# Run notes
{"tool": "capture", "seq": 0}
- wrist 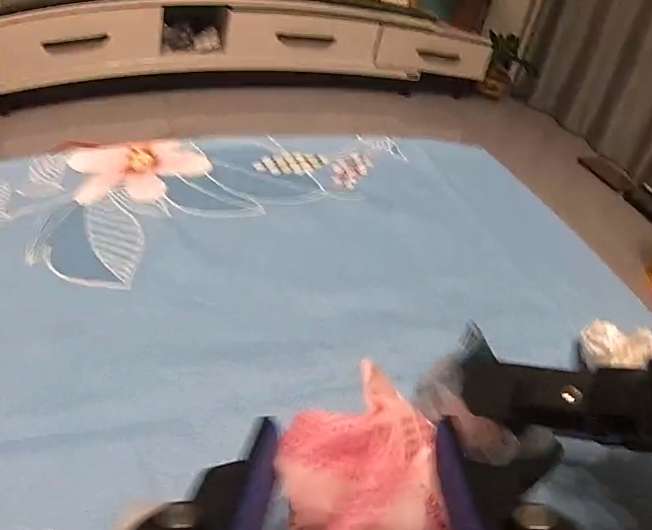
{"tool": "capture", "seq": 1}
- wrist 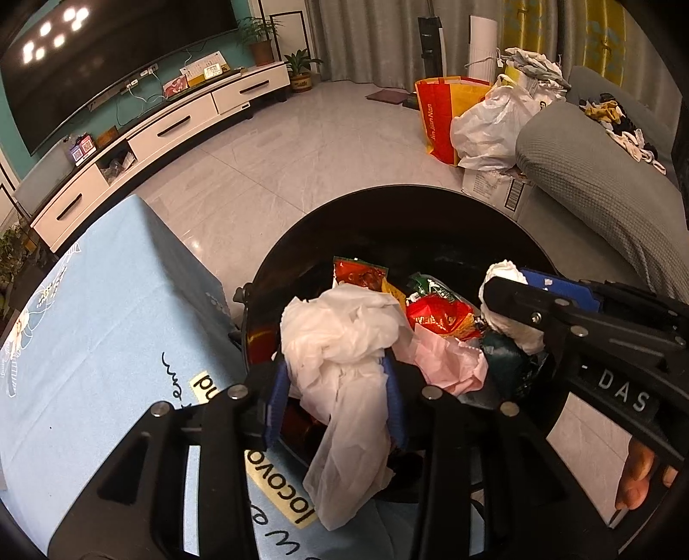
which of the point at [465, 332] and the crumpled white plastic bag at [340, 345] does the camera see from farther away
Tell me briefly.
The point at [465, 332], by depth.
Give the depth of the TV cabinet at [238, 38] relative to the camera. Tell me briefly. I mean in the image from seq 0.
Approximately 150.6 cm.
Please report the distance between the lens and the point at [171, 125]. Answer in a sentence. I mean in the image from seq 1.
It's about 118.4 cm away.
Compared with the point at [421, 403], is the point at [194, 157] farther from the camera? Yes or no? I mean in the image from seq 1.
Yes.
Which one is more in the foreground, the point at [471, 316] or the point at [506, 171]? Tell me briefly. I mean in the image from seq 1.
Looks like the point at [471, 316].
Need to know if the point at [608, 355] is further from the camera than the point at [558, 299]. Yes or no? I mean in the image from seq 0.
No.
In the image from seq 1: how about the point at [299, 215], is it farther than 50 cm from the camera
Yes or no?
Yes.
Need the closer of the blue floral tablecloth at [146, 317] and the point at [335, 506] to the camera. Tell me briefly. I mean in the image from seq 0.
the point at [335, 506]
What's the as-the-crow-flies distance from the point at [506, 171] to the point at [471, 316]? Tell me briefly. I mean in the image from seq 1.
Looks like 69.4 cm.
